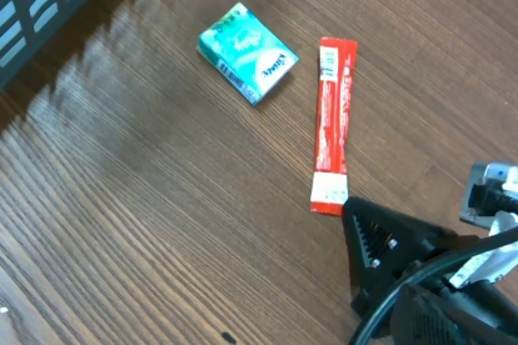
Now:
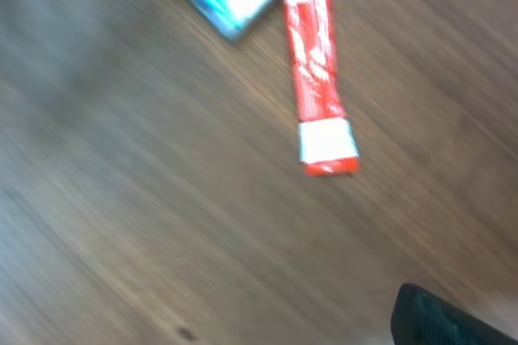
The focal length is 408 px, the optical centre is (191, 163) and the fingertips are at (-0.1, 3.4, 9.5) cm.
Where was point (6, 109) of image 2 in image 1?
[86, 153]
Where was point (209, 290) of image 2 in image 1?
[247, 300]
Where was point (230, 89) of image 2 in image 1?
[257, 142]
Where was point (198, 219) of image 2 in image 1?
[236, 241]
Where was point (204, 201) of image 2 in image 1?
[240, 228]
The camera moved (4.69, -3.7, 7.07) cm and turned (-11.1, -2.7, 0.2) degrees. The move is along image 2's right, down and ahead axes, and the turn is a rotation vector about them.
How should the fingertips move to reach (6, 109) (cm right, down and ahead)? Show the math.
Same point in image 1: (86, 153)
Lens distortion: small
With the camera's turn undone = (86, 153) rotated by (11.1, 2.7, -0.2) degrees = (104, 73)
Disparity in x = 104 − 6 = 98 px
Pixels from centre = 104 − 191 = -87 px
Depth = (focal length × move right − pixels from centre × move ahead) ÷ disparity = (408 × 4.69 − (-87) × 7.07) ÷ 98 = (1913.52 − (-615.09)) ÷ 98 = 2528.61 ÷ 98 = 25.8 cm
Right of the camera = (x − centre x) × depth ÷ focal length = (6 − 191) × 25.8 ÷ 408 = -11.7 cm
Down from the camera = (y − centre y) × depth ÷ focal length = (109 − 163) × 25.8 ÷ 408 = -3.4 cm
Offset = (right, down, depth) − fingertips = (-11.7, -3.4, 25.8) − (-0.1, 3.4, 9.5) = (-11.6, -6.8, 16.3) cm
Would closing now pinch that exact spot? no
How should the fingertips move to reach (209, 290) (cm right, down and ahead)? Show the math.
Same point in image 1: (247, 300)
Lens distortion: small
With the camera's turn undone = (247, 300) rotated by (11.1, 2.7, -0.2) degrees = (264, 217)
Disparity in y = 217 − 290 = -73 px
Pixels from centre = 217 − 163 = 54 px
Depth = (focal length × move down − pixels from centre × move ahead) ÷ disparity = (408 × (-3.7) − 54 × 7.07) ÷ (-73) = (-1509.6 − 381.78) ÷ (-73) = -1891.38 ÷ (-73) = 25.9 cm
Right of the camera = (x − centre x) × depth ÷ focal length = (209 − 191) × 25.9 ÷ 408 = 1.1 cm
Down from the camera = (y − centre y) × depth ÷ focal length = (290 − 163) × 25.9 ÷ 408 = 8.1 cm
Offset = (right, down, depth) − fingertips = (1.1, 8.1, 25.9) − (-0.1, 3.4, 9.5) = (1.2, 4.7, 16.4) cm
Would closing now pinch that exact spot? no
